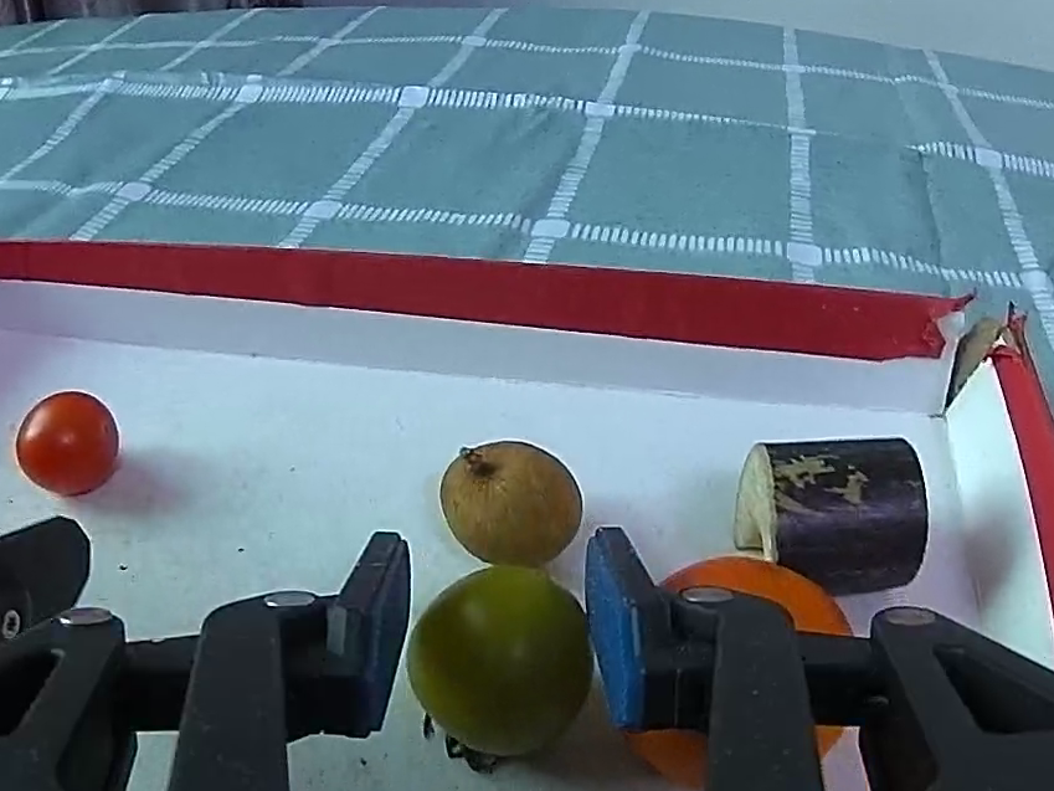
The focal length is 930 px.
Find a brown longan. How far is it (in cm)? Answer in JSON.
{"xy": [512, 502], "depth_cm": 19.4}
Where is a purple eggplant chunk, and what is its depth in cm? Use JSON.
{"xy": [848, 509], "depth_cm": 17.4}
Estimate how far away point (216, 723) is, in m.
0.070
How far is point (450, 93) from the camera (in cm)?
44.3
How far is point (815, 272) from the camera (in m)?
0.308
